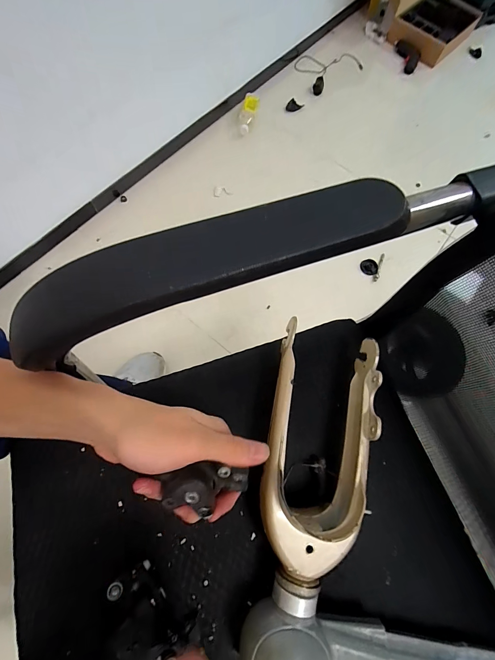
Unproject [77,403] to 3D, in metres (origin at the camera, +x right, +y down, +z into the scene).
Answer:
(-0.116, 0.050, 0.206)

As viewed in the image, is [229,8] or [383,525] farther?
[229,8]

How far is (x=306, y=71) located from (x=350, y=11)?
16.76 inches

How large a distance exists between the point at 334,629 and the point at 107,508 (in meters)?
0.233

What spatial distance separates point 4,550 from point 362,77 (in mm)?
2034

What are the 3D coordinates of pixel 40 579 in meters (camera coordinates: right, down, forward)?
(-0.190, 0.229, 0.277)

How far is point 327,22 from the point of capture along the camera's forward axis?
127.5 cm

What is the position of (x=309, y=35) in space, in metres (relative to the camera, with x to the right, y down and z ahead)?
(0.254, -1.207, 1.238)

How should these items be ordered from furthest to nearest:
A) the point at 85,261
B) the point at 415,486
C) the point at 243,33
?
the point at 243,33
the point at 415,486
the point at 85,261

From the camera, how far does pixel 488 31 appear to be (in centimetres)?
147.4

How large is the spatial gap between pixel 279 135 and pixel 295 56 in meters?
0.390

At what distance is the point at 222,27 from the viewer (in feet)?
2.741

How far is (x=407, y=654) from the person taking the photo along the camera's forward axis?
264 millimetres

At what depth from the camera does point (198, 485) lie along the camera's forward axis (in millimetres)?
211

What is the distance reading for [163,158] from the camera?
1070 millimetres

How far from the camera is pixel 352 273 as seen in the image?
0.973 meters

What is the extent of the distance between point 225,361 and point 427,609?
1.104ft

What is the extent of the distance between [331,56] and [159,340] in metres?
1.417

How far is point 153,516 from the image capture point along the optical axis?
0.304m

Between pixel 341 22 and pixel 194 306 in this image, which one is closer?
pixel 194 306

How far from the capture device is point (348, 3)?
1.317 meters

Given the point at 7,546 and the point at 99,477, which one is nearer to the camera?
the point at 99,477

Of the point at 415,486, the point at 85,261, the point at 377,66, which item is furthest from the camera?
the point at 377,66
